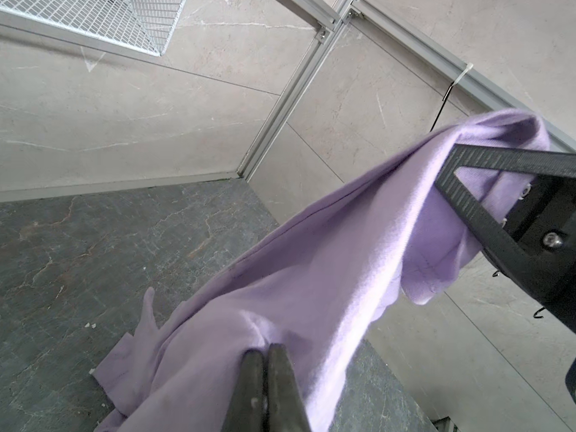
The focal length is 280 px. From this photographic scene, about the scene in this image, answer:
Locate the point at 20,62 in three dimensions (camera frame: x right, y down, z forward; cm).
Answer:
(-32.1, -17.2, 31.0)

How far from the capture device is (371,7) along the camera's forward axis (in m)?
0.575

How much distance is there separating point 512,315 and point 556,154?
0.547m

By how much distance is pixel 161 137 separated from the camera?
0.534m

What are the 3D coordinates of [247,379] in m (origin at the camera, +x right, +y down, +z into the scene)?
(-0.011, 0.041, 0.077)

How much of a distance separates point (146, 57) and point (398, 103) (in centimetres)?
48.1

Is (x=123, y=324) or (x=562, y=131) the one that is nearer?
(x=123, y=324)

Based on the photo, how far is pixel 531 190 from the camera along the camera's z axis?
15.1cm

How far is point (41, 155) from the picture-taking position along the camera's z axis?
40.2 centimetres

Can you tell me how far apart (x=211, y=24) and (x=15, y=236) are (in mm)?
411

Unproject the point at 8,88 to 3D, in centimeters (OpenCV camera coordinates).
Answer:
(-34.6, -14.7, 31.9)

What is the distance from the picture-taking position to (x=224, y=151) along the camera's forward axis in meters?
0.708

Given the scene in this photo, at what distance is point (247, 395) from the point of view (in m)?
0.072

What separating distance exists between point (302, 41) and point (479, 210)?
23.40 inches

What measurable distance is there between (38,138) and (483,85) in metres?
0.712

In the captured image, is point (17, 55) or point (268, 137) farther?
point (268, 137)

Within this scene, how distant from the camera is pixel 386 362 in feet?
2.314

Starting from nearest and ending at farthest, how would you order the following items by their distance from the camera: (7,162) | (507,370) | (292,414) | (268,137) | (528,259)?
(292,414), (528,259), (7,162), (507,370), (268,137)

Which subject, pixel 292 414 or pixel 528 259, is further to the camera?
pixel 528 259

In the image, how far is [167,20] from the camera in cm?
28.7

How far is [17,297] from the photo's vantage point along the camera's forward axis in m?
0.322

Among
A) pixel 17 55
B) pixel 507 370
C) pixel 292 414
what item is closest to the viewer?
pixel 292 414

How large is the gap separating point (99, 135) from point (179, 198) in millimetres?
189
